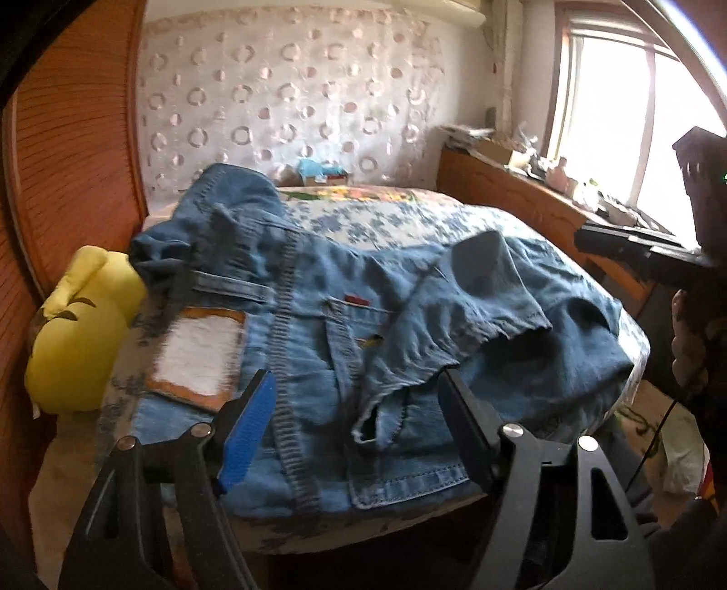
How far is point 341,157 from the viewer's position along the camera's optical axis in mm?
1820

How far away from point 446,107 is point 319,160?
1082 mm

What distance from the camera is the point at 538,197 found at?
1.234 metres

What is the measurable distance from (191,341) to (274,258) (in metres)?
0.081

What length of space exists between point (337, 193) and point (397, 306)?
3.821ft

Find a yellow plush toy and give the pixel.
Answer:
(77, 327)

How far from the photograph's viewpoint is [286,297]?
0.187 meters

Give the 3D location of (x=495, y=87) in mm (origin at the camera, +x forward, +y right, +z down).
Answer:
(1449, 1046, -1658)

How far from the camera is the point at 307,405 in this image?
0.140 meters

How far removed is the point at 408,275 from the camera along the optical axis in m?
0.249

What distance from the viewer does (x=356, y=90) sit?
1505mm

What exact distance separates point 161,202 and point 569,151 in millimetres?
2879

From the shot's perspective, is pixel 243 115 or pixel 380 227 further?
pixel 243 115

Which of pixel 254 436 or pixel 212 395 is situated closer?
pixel 254 436

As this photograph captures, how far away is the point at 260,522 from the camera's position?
0.334 ft

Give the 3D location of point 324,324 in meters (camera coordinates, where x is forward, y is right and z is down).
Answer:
(0.183, -0.021, 0.011)

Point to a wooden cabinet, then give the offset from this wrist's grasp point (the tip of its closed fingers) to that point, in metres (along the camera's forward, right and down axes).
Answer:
(522, 194), offset (1.210, 0.954, -0.683)

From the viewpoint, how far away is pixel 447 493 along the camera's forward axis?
117 millimetres

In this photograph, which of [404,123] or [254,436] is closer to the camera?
[254,436]
